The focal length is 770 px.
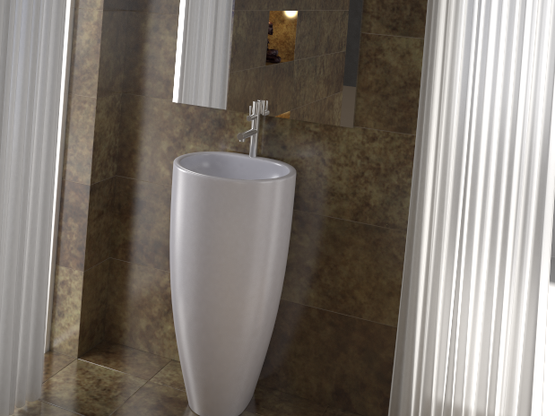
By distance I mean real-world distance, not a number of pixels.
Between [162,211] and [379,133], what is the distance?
99 cm

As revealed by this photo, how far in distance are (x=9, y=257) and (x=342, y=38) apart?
1.43 m

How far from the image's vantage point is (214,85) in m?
3.14

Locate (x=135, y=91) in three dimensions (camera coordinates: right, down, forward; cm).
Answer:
(-60, -48, 328)

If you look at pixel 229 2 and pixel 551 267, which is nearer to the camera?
pixel 229 2

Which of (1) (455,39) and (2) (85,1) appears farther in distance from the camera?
(2) (85,1)

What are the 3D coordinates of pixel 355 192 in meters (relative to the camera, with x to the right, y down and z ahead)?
(0.29, -0.06, 3.05)

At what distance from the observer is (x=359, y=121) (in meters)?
2.98

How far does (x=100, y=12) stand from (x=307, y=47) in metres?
0.85

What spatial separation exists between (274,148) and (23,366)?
120 centimetres

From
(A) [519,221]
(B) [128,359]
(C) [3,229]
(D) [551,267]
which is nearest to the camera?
(C) [3,229]

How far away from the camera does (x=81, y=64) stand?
10.2 ft

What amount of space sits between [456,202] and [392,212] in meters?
0.25

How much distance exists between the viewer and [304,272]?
10.5ft

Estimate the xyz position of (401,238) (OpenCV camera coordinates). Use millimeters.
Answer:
(454, 103, 3036)

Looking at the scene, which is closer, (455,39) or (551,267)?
(455,39)

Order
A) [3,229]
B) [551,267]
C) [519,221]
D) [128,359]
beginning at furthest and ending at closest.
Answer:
[551,267] > [128,359] > [519,221] > [3,229]

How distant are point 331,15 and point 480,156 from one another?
0.74 metres

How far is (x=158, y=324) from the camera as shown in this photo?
11.4ft

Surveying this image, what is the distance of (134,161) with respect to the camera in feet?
11.0

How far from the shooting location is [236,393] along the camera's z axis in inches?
120

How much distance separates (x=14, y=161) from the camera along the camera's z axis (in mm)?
2655

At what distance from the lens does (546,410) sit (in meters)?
3.50
